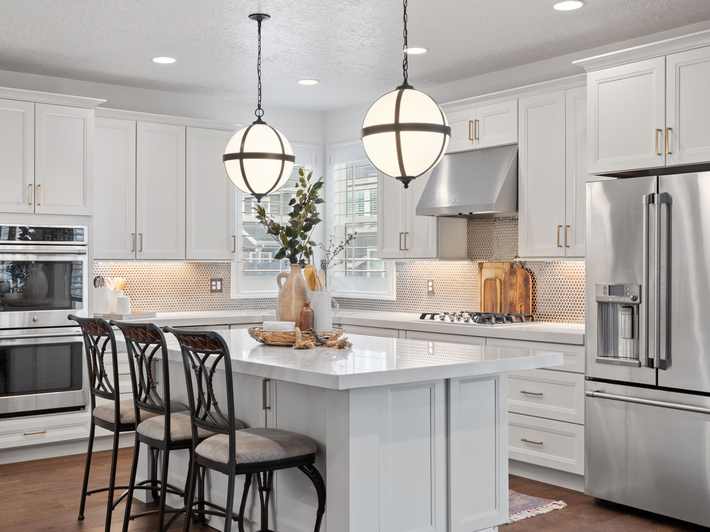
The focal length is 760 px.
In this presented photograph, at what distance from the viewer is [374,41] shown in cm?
462

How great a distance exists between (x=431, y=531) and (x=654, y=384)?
1.53 meters

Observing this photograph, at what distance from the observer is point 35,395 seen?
4.90m

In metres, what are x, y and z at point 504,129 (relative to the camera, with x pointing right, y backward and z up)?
(0.99, -5.05, 0.91)

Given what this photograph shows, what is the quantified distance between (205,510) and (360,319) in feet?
8.62

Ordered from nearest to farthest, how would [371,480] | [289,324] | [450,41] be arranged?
1. [371,480]
2. [289,324]
3. [450,41]

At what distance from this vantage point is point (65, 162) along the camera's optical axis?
16.6ft

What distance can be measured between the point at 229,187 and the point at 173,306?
107 centimetres

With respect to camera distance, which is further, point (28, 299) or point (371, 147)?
point (28, 299)

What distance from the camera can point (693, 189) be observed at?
12.2 feet

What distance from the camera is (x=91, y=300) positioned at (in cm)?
515

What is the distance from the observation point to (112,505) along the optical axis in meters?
3.50

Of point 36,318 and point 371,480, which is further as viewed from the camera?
point 36,318

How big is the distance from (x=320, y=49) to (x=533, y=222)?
69.1 inches

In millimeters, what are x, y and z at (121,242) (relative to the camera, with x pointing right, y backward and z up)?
(-1725, -5526, 177)

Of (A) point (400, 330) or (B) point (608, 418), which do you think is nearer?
(B) point (608, 418)

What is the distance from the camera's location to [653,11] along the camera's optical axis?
4166 mm

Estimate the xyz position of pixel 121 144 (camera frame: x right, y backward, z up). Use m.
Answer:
(-1.73, -5.54, 0.90)

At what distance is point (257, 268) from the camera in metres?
6.59

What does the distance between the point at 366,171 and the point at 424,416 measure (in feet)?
12.3

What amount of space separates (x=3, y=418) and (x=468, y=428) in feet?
10.5

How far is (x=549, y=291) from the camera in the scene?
520 cm

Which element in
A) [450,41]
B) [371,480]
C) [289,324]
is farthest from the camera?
[450,41]
